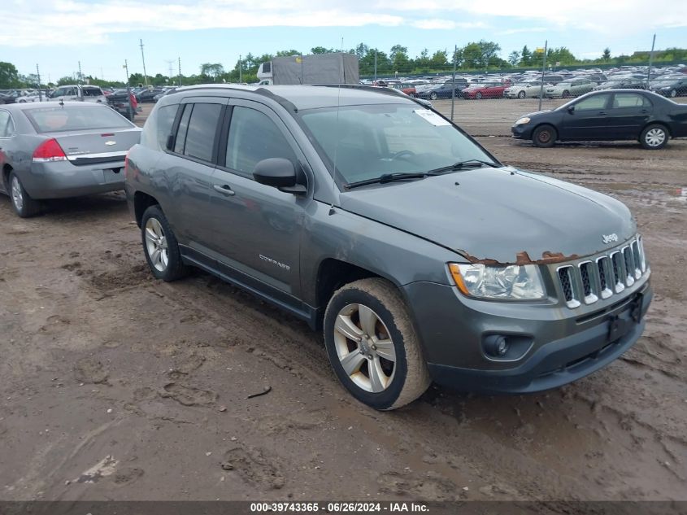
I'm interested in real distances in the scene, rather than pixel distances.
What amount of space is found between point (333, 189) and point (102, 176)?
222 inches

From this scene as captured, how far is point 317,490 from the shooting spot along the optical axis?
287cm

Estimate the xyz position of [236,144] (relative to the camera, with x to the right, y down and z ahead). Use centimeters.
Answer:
(-81, -86, 443)

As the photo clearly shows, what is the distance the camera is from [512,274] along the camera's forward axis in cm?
292

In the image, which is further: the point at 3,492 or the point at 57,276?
the point at 57,276

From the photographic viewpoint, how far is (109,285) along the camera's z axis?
5.80 m

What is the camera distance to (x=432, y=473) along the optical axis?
298 centimetres

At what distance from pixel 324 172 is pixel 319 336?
1.42 meters

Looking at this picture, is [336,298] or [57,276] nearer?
[336,298]

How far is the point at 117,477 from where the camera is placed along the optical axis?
2.99 metres

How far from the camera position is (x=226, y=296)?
17.7 feet

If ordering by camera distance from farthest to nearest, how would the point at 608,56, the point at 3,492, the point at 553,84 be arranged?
the point at 608,56 → the point at 553,84 → the point at 3,492

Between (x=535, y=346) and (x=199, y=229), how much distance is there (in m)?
2.97

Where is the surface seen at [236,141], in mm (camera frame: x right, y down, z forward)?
(-815, -883, 4430)

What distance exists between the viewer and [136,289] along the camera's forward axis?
5.68 meters

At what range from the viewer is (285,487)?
114 inches

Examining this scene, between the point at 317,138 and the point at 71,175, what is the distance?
5422mm

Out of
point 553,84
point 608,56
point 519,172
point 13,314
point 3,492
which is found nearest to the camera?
point 3,492

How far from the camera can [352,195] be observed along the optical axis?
353 cm

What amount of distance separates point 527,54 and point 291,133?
6186 cm

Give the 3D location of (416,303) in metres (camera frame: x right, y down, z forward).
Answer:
(0.39, 0.24, 3.05)

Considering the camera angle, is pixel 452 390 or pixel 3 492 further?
pixel 452 390

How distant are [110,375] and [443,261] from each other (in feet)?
8.26
